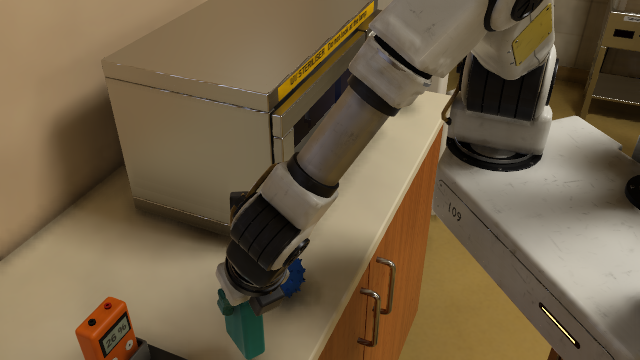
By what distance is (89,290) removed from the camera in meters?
0.930

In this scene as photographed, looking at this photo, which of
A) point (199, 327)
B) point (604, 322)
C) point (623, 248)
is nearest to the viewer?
point (604, 322)

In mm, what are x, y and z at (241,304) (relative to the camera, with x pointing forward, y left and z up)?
(710, 95, -151)

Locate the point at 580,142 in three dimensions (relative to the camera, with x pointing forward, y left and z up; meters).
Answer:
(0.812, -0.361, 0.052)

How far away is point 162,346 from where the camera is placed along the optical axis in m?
0.840

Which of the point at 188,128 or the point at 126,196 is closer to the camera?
the point at 188,128

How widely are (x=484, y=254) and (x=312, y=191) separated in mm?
280

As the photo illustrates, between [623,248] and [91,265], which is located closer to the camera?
[623,248]

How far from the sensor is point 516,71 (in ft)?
2.067

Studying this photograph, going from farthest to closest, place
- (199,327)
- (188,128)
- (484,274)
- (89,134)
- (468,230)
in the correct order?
(484,274), (89,134), (188,128), (199,327), (468,230)

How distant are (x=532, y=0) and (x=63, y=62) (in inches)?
32.29

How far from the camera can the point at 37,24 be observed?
947 mm

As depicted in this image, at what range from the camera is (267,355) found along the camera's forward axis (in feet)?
2.713

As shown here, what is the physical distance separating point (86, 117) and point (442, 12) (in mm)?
827

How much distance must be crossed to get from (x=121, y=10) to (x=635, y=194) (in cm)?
92.7

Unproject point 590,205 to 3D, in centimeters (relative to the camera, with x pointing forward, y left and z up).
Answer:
(69.7, -32.2, -3.0)

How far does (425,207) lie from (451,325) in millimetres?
624

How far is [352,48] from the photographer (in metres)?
1.057

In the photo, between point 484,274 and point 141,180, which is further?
point 484,274

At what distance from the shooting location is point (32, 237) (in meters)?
1.034

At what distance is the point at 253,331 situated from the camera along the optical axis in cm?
74.4

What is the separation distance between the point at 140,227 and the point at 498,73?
2.267 ft

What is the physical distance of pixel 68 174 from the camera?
108.8 centimetres
